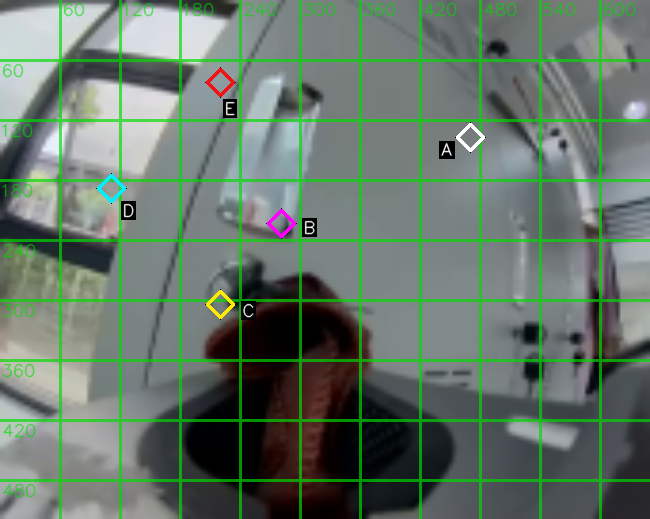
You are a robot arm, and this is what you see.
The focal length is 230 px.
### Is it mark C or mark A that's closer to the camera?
mark C

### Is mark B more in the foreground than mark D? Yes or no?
yes

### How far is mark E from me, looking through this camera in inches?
about 4.3 inches

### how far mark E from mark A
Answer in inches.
about 10.0 inches

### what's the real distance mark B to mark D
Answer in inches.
about 43.3 inches

